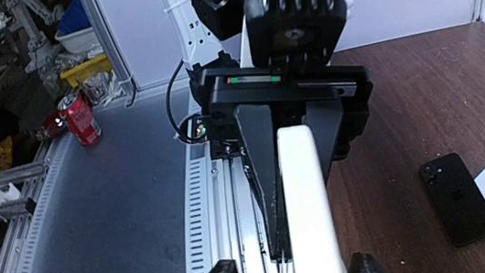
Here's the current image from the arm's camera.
Prompt: Should the gripper head left in the camera's view if it wants to get sideways closer to the black phone?
Response: No

Prompt: Using clock directions with 12 straight ahead, is the black phone nearer 3 o'clock or 9 o'clock for someone in front of the camera facing it?
Response: 9 o'clock

